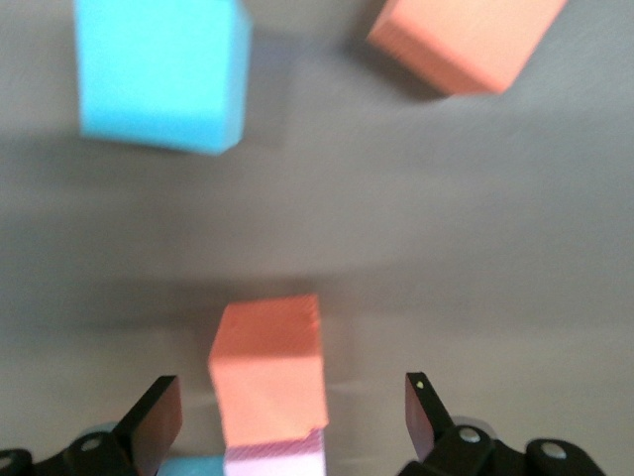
Is my end effector aligned on the orange block located at (268,368) inside 0.05 m?
yep
Along the gripper's pointing direction, would the orange block located at (268,368) lie beyond a 0.08 m advance?
nope
